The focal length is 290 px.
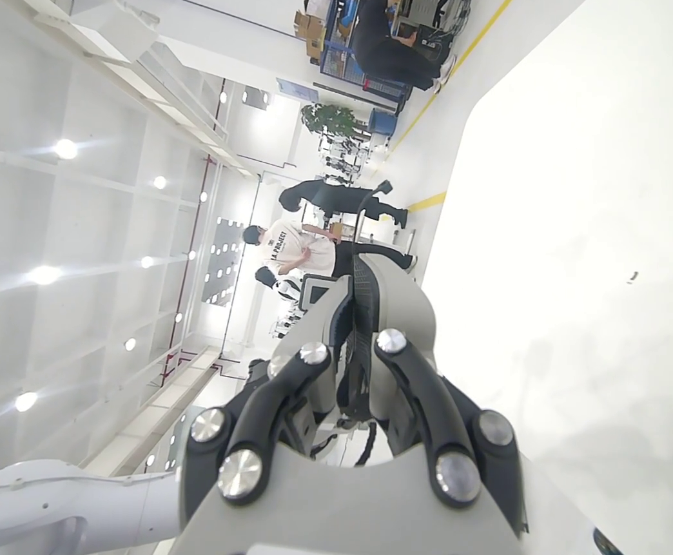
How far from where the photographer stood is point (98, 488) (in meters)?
0.426

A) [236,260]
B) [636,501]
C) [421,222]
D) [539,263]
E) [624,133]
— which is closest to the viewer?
[636,501]

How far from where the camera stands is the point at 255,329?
7.332m

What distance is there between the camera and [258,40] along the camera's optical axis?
14.674ft

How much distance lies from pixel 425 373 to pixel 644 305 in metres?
0.276

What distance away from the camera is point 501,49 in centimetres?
196.5

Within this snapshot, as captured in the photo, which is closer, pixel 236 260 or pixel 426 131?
pixel 426 131

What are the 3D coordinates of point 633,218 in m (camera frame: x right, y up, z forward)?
(0.274, 0.054, 0.247)

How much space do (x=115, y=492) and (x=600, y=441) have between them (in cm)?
58.7

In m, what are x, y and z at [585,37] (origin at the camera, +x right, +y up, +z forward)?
(0.325, 0.314, 0.348)

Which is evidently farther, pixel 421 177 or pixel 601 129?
pixel 421 177

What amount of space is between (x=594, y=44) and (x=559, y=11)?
1.813 metres

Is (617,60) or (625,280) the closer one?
(625,280)

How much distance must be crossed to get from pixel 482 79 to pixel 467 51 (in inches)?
29.00

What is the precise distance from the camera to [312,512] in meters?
0.057

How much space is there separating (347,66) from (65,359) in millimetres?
6496

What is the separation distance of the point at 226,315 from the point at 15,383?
3526mm

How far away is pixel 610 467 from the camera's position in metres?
0.227

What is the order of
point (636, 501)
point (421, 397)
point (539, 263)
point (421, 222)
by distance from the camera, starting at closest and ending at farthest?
1. point (421, 397)
2. point (636, 501)
3. point (539, 263)
4. point (421, 222)

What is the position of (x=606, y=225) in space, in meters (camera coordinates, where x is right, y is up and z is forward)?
(0.272, 0.053, 0.271)

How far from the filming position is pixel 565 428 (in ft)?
0.886

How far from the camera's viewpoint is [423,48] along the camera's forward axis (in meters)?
3.243

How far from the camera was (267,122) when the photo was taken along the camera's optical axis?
682.1cm
